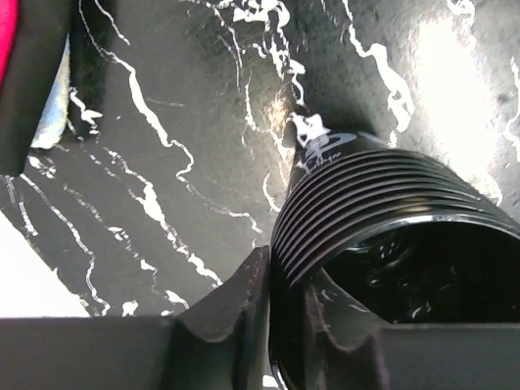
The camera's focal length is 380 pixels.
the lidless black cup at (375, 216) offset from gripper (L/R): right by 0.024 m
